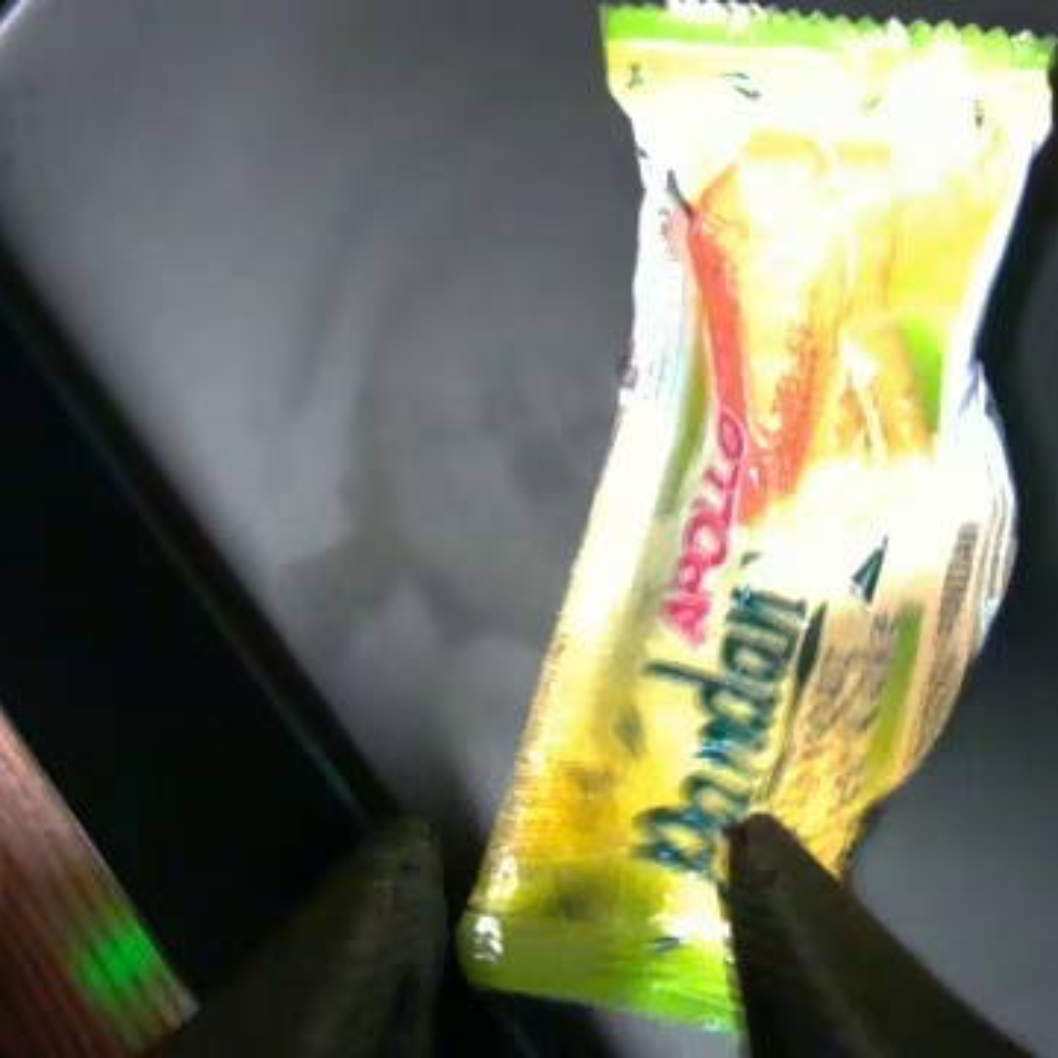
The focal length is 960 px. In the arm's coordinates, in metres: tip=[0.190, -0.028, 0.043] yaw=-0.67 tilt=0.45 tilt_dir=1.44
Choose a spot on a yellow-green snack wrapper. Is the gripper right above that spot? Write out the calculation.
Yellow-green snack wrapper: pixel (792, 562)
Going straight down, the gripper lands at: (645, 726)
Gap right in the picture ≈ 0.021 m
Gap up in the picture ≈ 0.030 m
Picture right, in the arm's axes = (cos(yaw), sin(yaw)) = (cos(-0.67), sin(-0.67)) = (0.784, -0.621)
Picture up, in the arm's axes = (-sin(yaw), cos(yaw)) = (0.621, 0.784)
Move = gap right × picture right + gap up × picture up = 0.021 × (0.784, -0.621) + 0.030 × (0.621, 0.784) = (0.035, 0.010) m
Goal = tip + move = (0.190, -0.028) + (0.035, 0.010) = (0.225, -0.018) m
Length of the move = √(0.035² + 0.010²) = 0.036 m
Lined up (within 0.02 m)? 0.036 ≥ 0.02, so no
